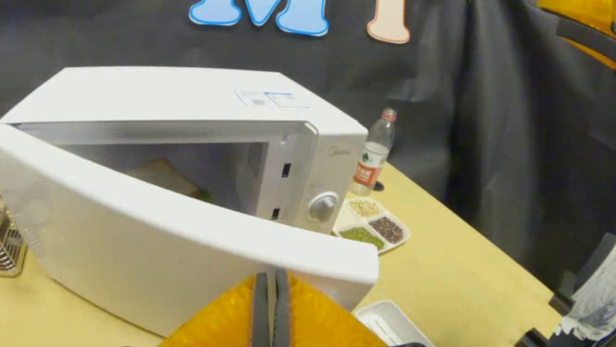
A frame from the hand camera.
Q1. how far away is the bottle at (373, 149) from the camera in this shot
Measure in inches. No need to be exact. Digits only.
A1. 25

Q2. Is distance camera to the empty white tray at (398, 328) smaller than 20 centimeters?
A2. no

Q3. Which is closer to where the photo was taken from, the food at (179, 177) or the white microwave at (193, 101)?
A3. white microwave

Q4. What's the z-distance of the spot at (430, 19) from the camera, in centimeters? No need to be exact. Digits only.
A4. 81

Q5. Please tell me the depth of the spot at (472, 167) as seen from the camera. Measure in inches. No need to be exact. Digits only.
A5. 38

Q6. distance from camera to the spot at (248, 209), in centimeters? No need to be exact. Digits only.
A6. 45

